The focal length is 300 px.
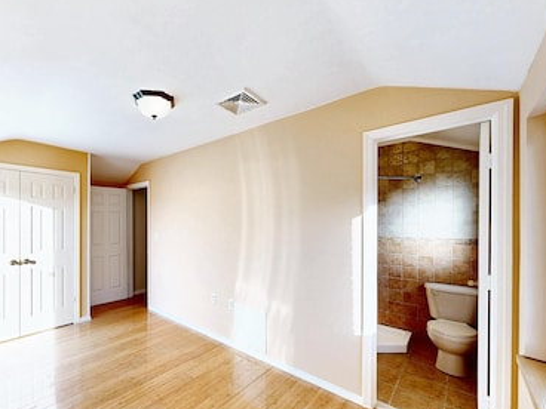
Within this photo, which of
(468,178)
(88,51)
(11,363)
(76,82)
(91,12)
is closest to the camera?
(91,12)

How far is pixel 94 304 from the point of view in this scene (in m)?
3.93

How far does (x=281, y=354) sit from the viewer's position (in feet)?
8.54

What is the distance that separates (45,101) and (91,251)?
260 centimetres

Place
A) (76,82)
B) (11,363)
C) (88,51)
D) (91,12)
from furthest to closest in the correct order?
(11,363), (76,82), (88,51), (91,12)

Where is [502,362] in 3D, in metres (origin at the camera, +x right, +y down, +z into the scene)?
(1.16, 0.85, 1.82)

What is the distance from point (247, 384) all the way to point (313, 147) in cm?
199

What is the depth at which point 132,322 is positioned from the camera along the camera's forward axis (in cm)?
342

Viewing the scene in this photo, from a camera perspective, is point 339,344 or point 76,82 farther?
point 339,344

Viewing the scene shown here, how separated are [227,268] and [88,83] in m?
2.11

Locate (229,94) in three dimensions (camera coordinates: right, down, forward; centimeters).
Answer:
(-37, -82, 226)

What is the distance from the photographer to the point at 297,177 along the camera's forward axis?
264 centimetres

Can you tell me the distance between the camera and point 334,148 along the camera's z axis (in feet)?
8.04

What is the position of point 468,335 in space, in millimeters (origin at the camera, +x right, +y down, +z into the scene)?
(1475, 1067, 2692)

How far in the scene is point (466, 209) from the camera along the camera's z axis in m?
3.47

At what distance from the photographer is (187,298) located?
345cm

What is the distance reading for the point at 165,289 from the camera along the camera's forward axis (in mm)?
3733

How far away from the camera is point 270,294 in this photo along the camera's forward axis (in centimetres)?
275

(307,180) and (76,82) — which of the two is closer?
(76,82)

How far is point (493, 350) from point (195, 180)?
9.40ft

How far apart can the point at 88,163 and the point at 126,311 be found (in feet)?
6.96

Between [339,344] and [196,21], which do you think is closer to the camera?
[196,21]

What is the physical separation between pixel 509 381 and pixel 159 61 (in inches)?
103
